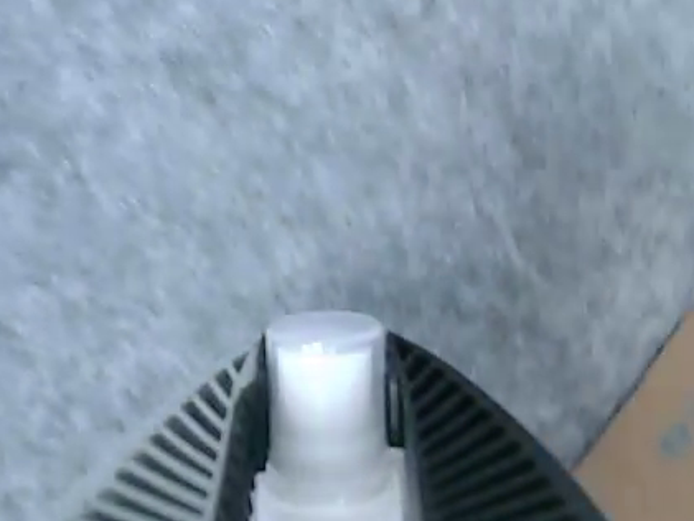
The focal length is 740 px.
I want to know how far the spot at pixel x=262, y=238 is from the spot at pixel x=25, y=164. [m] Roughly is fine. Around 0.05 m.
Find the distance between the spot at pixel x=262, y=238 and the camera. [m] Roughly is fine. 0.17 m or so.
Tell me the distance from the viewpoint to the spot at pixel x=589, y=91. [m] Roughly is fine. 0.18 m from the camera.
